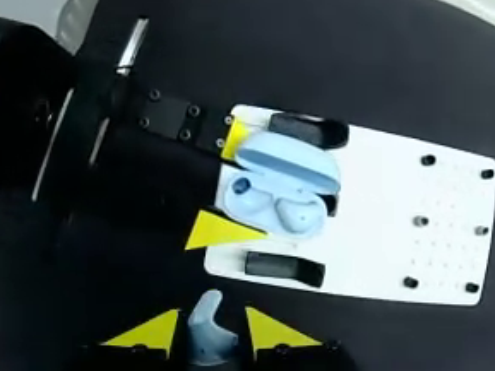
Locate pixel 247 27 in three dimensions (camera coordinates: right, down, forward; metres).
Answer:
(0.002, -0.160, 0.345)

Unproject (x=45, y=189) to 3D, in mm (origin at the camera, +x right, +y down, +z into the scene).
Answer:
(-94, 2, 151)

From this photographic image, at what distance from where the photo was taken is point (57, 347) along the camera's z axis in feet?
1.020

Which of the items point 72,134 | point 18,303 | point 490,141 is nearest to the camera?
point 72,134

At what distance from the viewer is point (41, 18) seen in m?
0.346

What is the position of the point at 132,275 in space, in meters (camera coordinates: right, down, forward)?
(-0.106, 0.085, 0.319)

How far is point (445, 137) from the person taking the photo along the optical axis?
0.340 m

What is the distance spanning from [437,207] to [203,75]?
0.876 feet

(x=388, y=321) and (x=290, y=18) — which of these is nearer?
(x=388, y=321)

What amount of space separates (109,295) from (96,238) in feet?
0.183

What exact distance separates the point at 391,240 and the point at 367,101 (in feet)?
0.450

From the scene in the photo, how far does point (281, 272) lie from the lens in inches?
11.73

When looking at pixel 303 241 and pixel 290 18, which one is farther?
pixel 290 18

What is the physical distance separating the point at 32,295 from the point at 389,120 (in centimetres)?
40.6

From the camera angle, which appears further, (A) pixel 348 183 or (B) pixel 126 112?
(A) pixel 348 183

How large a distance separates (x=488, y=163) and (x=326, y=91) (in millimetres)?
200

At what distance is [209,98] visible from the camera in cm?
33.6

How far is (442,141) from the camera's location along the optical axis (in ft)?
1.115

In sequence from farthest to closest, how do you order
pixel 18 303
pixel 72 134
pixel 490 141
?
pixel 490 141 > pixel 18 303 > pixel 72 134

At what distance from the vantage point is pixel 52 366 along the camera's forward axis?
1.013ft

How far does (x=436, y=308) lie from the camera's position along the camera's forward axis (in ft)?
1.067

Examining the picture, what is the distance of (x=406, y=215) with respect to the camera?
1.074 ft

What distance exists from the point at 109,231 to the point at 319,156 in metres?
0.240
